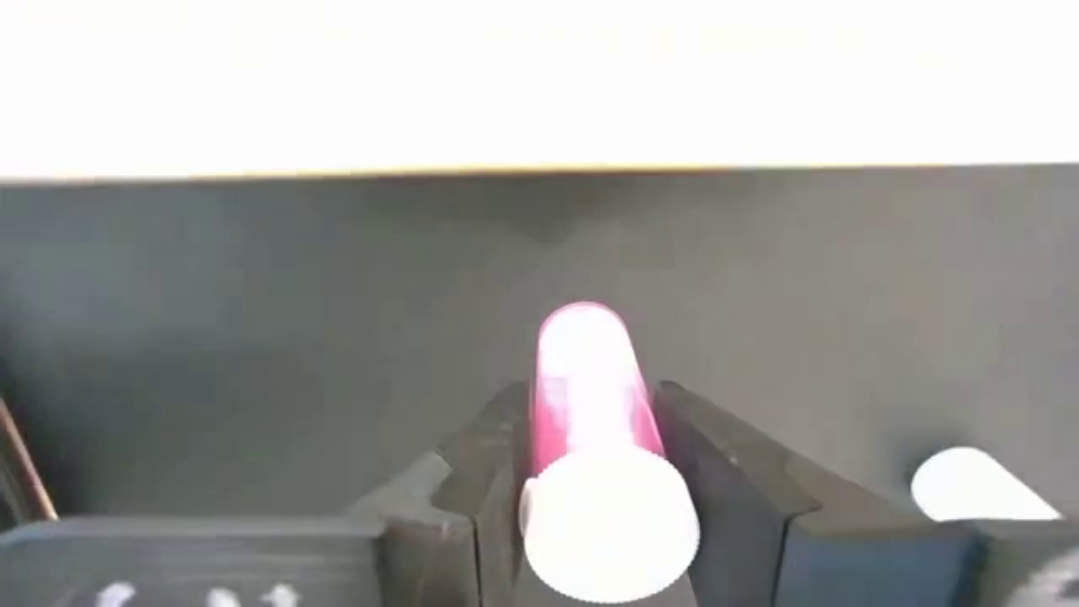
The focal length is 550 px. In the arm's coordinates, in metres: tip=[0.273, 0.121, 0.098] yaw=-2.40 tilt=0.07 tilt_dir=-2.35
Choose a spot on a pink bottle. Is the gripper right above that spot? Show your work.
Pink bottle: pixel (587, 397)
Going straight down, the gripper lands at: (594, 403)
Gap right in the picture ≈ -0.003 m
Gap up in the picture ≈ 0.007 m
Picture right, in the arm's axes = (cos(yaw), sin(yaw)) = (cos(-2.40), sin(-2.40)) = (-0.737, -0.675)
Picture up, in the arm's axes = (-sin(yaw), cos(yaw)) = (0.675, -0.737)
Move = gap right · picture right + gap up · picture up = -0.003 · (-0.737, -0.675) + 0.007 · (0.675, -0.737) = (0.007, -0.003) m
Target = tip + move = (0.273, 0.121) + (0.007, -0.003) = (0.280, 0.118) m
Distance to move = √(0.007² + (-0.003)²) = 0.008 m
Lined up (within 0.02 m)? 0.008 < 0.02, so yes
